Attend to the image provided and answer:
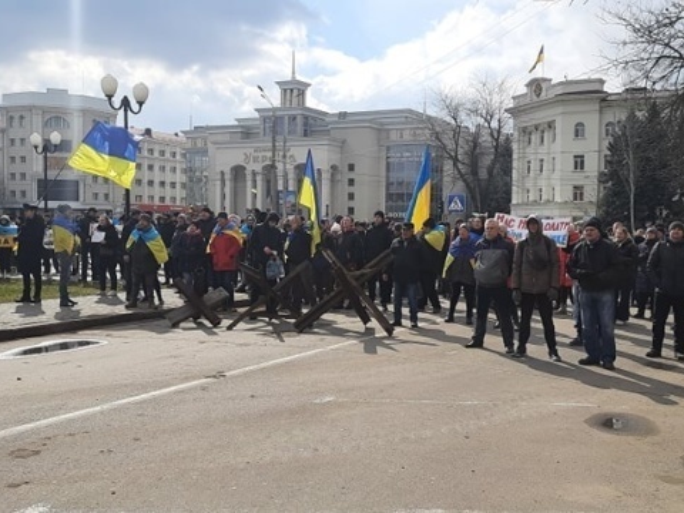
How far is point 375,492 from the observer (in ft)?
17.1

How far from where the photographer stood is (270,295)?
1444 cm

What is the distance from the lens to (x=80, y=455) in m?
5.99

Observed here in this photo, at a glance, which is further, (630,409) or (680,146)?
(680,146)

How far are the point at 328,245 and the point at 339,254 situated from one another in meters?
0.49

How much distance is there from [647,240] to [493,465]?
11121 millimetres

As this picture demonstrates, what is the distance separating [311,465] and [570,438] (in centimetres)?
234

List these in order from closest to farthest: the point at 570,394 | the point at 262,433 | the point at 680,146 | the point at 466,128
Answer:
the point at 262,433 < the point at 570,394 < the point at 680,146 < the point at 466,128

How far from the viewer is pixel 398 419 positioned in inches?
282

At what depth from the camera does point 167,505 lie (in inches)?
194

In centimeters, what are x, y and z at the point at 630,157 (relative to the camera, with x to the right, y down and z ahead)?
(1799, -617, 4787)

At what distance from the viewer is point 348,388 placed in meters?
8.51

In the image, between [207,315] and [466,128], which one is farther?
[466,128]

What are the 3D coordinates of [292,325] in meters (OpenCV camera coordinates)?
(-0.87, 1.23, 13.80)

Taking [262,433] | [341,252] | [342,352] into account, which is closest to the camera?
[262,433]

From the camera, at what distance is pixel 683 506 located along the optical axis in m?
5.09

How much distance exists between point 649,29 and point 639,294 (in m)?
7.42

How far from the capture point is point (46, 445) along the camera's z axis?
247 inches

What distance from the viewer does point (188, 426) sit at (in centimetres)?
683

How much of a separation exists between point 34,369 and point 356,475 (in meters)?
5.64

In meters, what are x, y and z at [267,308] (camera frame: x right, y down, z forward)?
(-1.41, 0.99, 14.75)

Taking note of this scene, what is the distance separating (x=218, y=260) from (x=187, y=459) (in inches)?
393

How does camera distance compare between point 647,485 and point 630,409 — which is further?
point 630,409
